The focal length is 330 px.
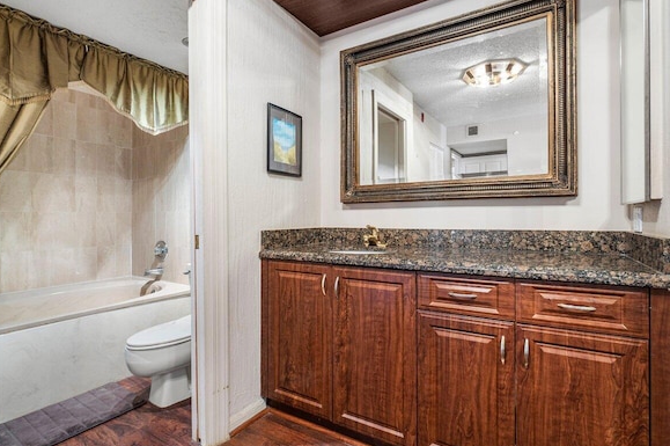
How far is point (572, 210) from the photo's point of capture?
1.59 meters

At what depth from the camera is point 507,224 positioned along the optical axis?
5.73 ft

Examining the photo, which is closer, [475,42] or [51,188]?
[475,42]

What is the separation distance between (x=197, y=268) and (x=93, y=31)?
79.1 inches

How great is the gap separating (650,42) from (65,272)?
4.06 metres

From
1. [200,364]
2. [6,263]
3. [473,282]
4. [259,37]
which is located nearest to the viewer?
[473,282]

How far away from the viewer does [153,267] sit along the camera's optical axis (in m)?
3.24

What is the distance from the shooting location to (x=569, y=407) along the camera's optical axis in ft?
3.56

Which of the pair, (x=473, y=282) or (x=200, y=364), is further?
(x=200, y=364)

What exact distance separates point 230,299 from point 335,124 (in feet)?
4.50

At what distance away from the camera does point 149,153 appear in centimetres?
330

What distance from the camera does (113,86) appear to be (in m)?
2.50

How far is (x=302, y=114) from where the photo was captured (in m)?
2.19

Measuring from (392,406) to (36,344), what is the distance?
2031 millimetres

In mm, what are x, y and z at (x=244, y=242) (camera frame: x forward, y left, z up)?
(1737, 478, -105)

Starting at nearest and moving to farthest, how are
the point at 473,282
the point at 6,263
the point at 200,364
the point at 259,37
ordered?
the point at 473,282 → the point at 200,364 → the point at 259,37 → the point at 6,263

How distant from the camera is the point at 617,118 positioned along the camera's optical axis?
1.50m

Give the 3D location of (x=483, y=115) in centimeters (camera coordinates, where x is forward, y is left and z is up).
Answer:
(181, -82, 59)

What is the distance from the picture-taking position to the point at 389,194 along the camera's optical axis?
6.85ft

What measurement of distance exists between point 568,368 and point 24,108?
10.8 ft

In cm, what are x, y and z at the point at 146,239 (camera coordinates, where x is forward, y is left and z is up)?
(328, 188, -16)

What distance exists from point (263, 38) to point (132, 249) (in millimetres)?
2591
